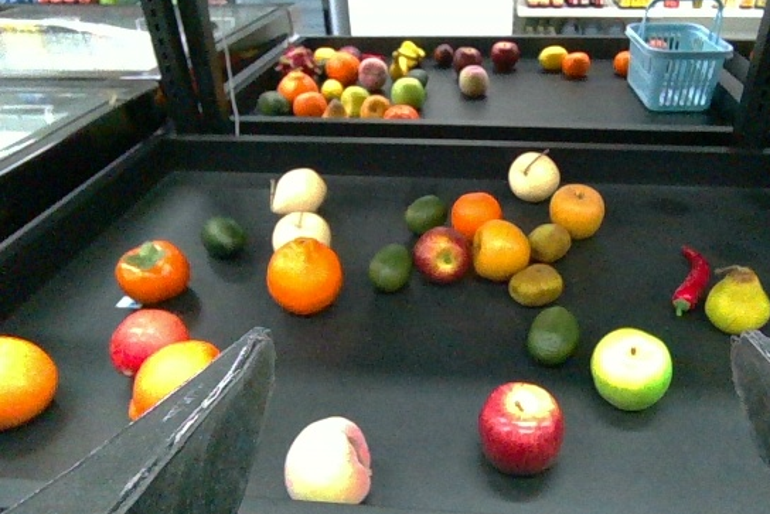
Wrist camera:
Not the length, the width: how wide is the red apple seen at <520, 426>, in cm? 7.9 cm.
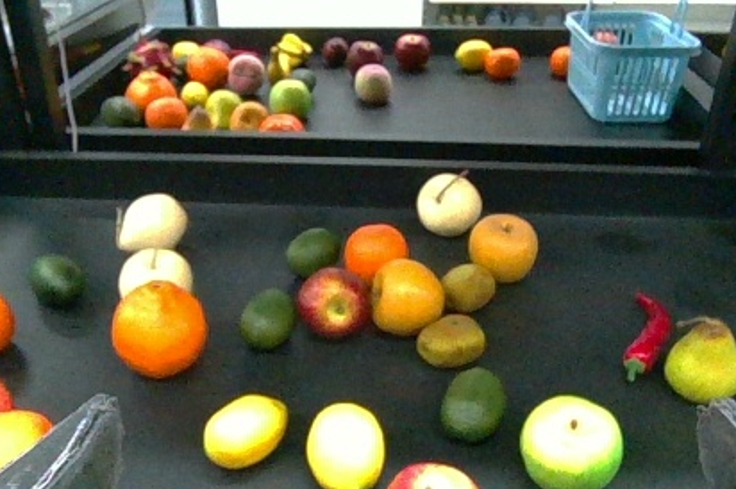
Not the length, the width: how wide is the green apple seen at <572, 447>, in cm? 8.3 cm.
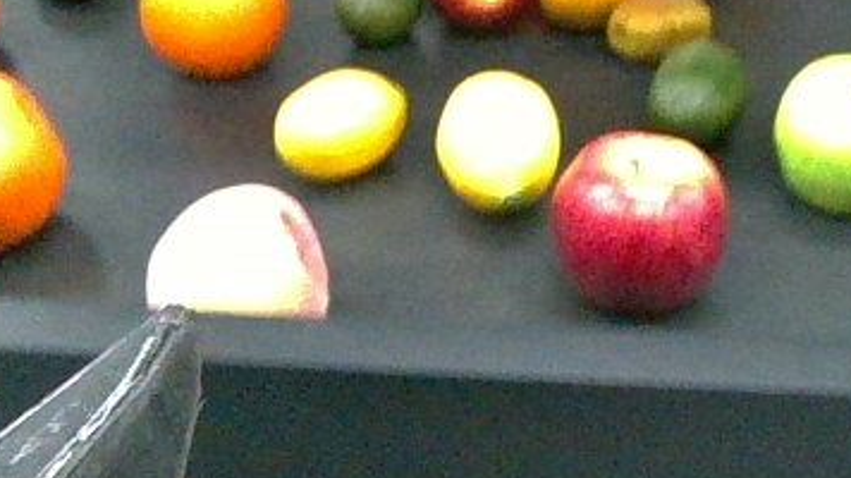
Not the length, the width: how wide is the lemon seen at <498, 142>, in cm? 6.9 cm.
